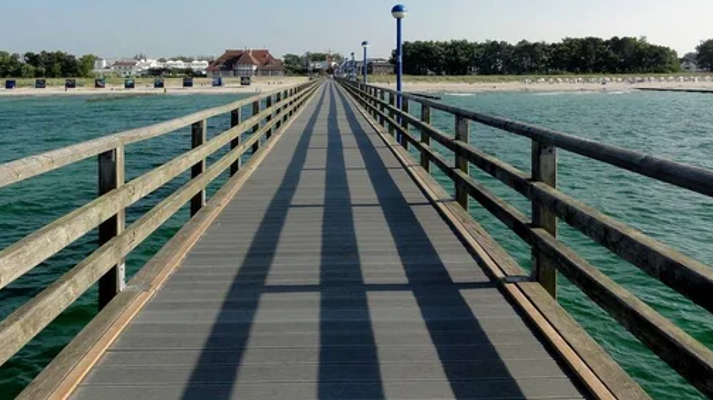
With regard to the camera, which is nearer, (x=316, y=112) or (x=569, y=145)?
(x=569, y=145)

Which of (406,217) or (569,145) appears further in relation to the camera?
(406,217)

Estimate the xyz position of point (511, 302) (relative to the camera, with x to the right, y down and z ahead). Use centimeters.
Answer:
(90, 60, 394)

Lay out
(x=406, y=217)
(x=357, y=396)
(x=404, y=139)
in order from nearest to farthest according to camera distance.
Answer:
(x=357, y=396)
(x=406, y=217)
(x=404, y=139)

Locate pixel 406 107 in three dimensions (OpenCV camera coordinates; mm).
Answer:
(853, -1599, 11619)

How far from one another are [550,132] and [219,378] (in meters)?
2.25

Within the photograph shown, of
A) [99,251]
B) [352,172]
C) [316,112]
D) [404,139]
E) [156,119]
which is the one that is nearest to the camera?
[99,251]

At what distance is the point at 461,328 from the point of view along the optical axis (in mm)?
3570

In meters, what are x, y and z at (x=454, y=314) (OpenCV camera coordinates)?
(0.55, 0.64, 3.79)

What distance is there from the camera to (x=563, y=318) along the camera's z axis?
355cm

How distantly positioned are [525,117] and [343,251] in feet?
145

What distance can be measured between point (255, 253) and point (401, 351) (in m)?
2.13

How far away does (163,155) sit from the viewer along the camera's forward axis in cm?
2127

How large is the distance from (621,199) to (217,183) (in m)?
8.91

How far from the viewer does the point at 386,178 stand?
9.03 m

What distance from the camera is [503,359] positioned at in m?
3.17

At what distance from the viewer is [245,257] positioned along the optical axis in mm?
5009

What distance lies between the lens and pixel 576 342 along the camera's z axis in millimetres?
3252

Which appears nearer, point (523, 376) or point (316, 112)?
point (523, 376)

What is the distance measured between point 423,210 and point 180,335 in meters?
3.68

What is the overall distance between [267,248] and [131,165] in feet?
47.6

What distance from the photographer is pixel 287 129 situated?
16.9 m

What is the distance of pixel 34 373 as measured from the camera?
5.36m
